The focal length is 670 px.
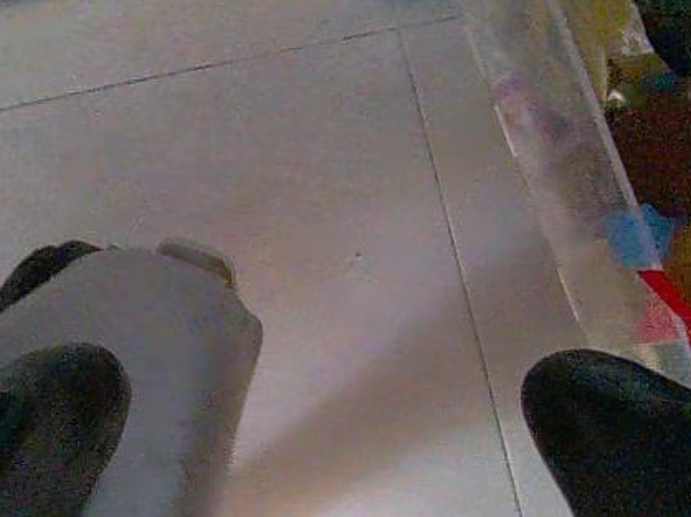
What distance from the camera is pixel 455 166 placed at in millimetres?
558

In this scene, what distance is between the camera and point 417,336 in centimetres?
53.6

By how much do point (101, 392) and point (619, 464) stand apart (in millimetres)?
70

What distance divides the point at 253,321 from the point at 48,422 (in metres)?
0.12

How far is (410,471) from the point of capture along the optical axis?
1.711 ft

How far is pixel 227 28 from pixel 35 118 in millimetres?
169

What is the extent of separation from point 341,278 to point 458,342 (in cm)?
10.7

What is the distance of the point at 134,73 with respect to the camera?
52.9 centimetres

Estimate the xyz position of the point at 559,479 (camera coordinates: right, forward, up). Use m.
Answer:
(0.032, 0.101, -0.033)

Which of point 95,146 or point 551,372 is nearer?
point 551,372

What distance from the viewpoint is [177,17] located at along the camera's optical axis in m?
0.54

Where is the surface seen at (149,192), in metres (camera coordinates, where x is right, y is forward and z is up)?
(-0.157, 0.522, 0.052)

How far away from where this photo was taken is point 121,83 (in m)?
0.53

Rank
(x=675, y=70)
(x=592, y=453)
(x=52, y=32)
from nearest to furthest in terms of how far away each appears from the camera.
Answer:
1. (x=592, y=453)
2. (x=675, y=70)
3. (x=52, y=32)

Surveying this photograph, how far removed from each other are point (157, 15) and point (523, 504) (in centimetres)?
48.8

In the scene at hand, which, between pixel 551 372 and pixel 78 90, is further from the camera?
pixel 78 90

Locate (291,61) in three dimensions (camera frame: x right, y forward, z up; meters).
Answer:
(-0.045, 0.549, 0.159)

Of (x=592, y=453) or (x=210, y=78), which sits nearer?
(x=592, y=453)

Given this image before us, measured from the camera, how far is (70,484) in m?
0.08

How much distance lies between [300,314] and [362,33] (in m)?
0.23

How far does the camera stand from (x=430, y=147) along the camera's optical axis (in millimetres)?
558

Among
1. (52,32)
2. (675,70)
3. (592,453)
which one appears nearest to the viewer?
(592,453)

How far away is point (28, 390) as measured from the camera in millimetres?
76
